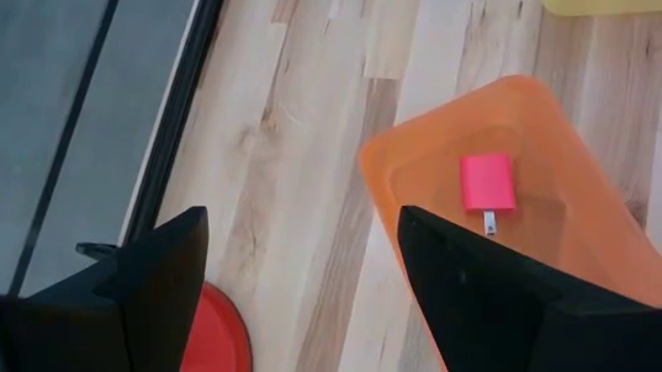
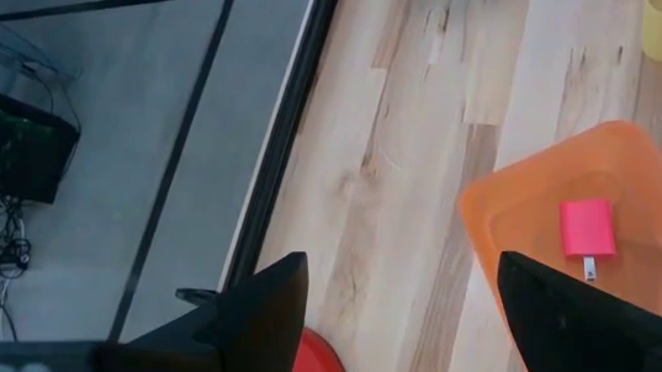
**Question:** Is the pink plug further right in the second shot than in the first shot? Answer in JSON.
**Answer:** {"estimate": "yes"}

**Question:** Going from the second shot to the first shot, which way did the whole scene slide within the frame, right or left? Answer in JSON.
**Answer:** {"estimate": "left"}

